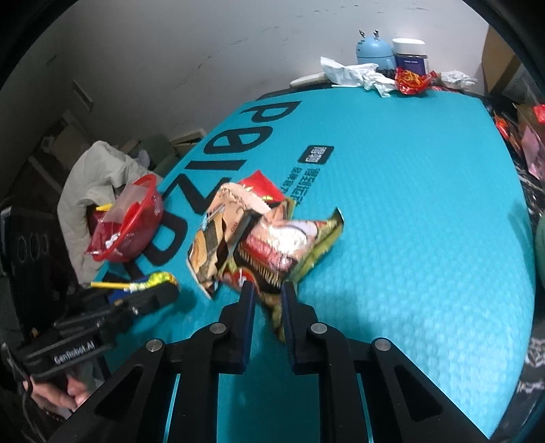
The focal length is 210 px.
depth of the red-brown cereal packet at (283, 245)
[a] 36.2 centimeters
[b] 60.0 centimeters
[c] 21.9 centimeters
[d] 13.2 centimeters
d
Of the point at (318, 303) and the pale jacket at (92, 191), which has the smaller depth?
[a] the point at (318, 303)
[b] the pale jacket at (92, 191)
a
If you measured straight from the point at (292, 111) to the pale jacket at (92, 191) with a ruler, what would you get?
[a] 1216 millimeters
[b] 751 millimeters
b
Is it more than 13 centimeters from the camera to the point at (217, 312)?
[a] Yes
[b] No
a
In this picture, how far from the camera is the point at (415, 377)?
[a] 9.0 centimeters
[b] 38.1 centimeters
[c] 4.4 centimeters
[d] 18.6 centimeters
c
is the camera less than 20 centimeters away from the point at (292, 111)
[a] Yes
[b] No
b
